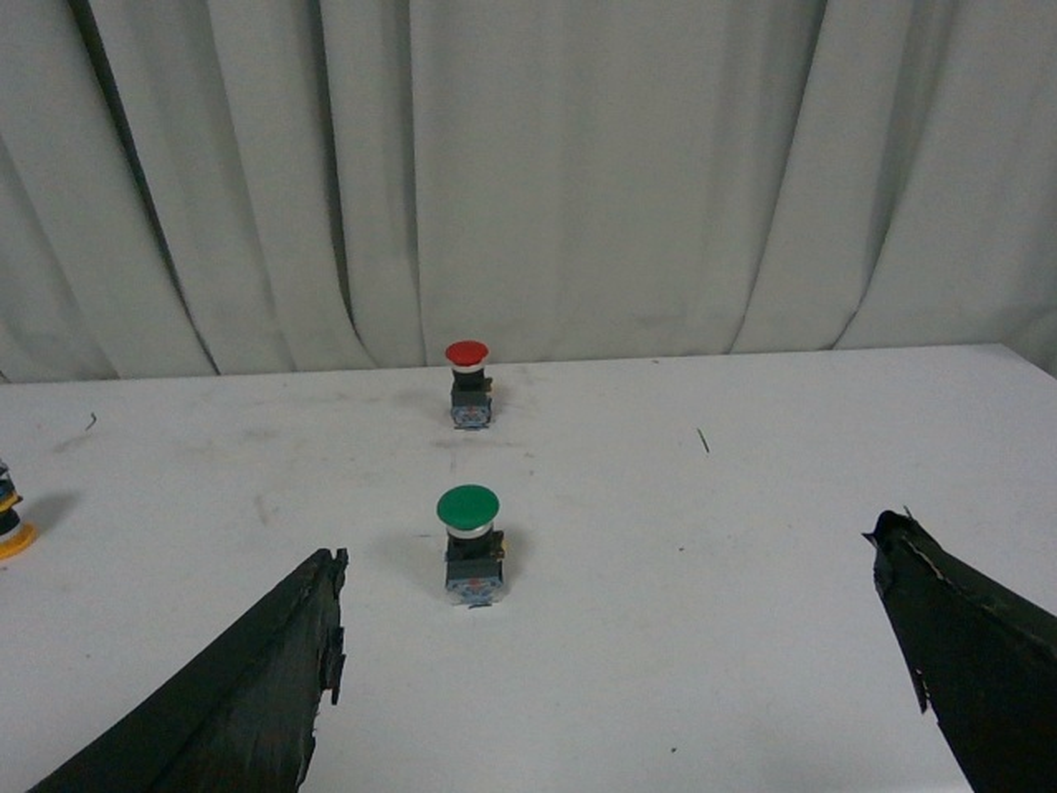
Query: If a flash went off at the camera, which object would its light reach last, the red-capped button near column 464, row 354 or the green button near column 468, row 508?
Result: the red-capped button
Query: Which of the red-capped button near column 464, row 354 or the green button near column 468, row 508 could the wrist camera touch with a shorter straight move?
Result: the green button
